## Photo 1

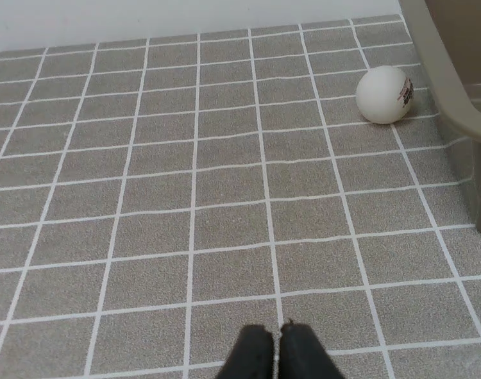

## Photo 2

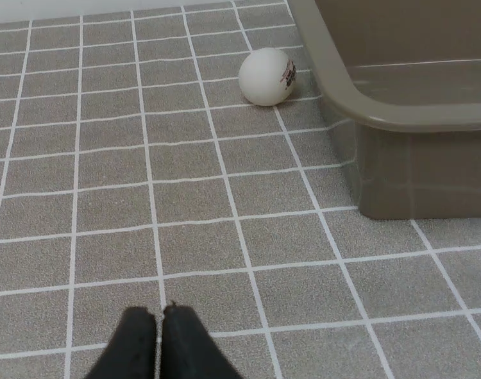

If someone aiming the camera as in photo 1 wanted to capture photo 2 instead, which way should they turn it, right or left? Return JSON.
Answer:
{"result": "right"}
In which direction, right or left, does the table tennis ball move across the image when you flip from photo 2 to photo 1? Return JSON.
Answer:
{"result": "right"}
